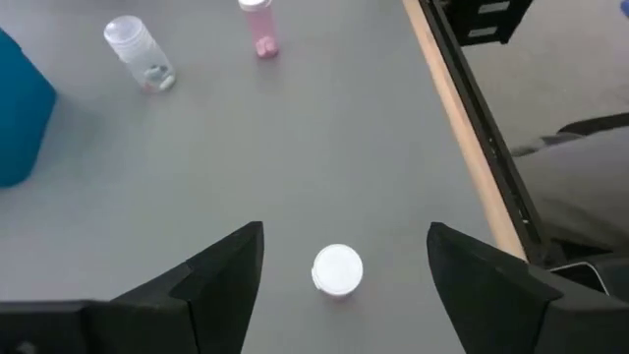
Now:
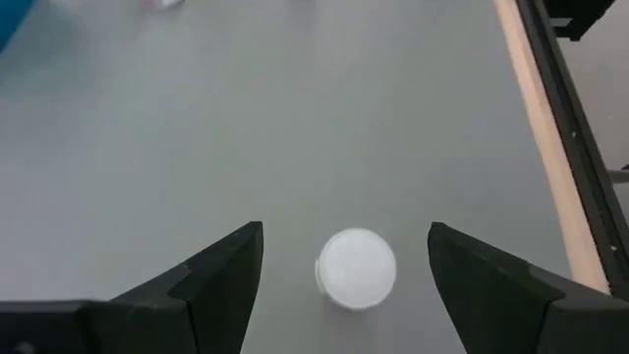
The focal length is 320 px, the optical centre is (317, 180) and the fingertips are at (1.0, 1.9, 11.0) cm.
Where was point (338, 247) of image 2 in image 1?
[324, 257]
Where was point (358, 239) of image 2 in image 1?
[337, 251]
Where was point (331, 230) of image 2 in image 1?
[316, 247]
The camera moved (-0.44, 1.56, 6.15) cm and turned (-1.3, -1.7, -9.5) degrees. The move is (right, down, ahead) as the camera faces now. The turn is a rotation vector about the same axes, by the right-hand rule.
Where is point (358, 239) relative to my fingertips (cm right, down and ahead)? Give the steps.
In image 1: (337, 251)
Lens distortion: small
Corrected for the turn = (337, 251) rotated by (1.3, 1.7, 9.5) degrees = (335, 247)
Shift in x = 335 - 358 = -23 px
Pixels from centre = 335 - 317 = 18 px
Depth = (focal length * move right - pixels from centre * move ahead) / shift = (320 * (-0.44) - 18 * 6.15) / (-23) = (-140.8 - 110.7) / (-23) = -251.5 / (-23) = 10.9 cm
Right of the camera = (x - centre x) * depth / focal length = (358 - 317) * 10.9 / 320 = 1.4 cm
Down from the camera = (y - centre y) * depth / focal length = (239 - 180) * 10.9 / 320 = 2.0 cm
From the fingertips = (right, down, depth) - fingertips = (1.4, 2.0, 10.9) - (1.0, 1.9, 11.0) = (0.4, 0.1, -0.1) cm
Would the fingertips close on that exact spot? yes
